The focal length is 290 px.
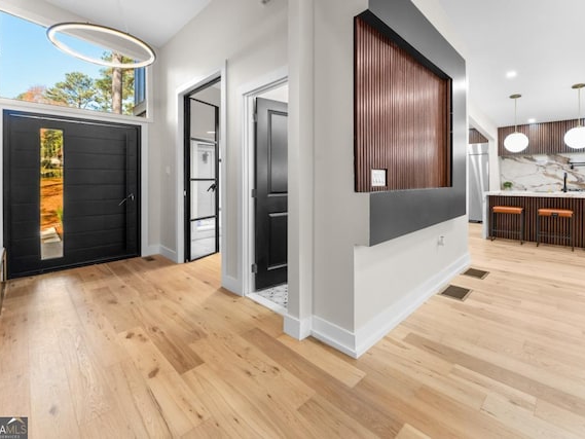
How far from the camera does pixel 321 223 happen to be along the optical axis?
2.15 m

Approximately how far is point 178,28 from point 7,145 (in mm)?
2600

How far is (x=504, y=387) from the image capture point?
5.41 feet

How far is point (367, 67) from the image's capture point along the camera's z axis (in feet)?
6.47

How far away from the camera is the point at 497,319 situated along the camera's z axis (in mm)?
2495

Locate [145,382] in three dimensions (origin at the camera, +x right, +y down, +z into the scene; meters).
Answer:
(-0.85, 0.94, 1.68)

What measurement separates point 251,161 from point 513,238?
580 cm

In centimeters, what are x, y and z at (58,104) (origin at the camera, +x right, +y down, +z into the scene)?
(-306, -150, 379)

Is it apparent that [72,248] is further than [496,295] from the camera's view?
Yes

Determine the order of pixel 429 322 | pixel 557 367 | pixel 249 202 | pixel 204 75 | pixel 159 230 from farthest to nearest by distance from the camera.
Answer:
pixel 159 230
pixel 204 75
pixel 249 202
pixel 429 322
pixel 557 367

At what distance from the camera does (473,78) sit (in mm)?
4893

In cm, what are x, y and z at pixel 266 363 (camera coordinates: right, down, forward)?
(-17, 92, 187)

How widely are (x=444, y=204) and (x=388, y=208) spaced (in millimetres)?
1235

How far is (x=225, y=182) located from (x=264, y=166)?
0.50 metres

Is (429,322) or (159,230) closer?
(429,322)

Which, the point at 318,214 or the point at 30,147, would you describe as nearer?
the point at 318,214

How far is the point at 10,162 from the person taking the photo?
11.4 ft

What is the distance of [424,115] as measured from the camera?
109 inches

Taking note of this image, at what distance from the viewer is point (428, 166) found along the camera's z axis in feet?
9.30

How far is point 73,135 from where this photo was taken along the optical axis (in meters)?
3.92

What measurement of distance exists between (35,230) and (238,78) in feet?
10.5

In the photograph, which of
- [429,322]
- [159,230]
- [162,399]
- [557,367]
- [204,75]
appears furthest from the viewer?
[159,230]

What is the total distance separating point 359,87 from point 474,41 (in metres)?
2.98
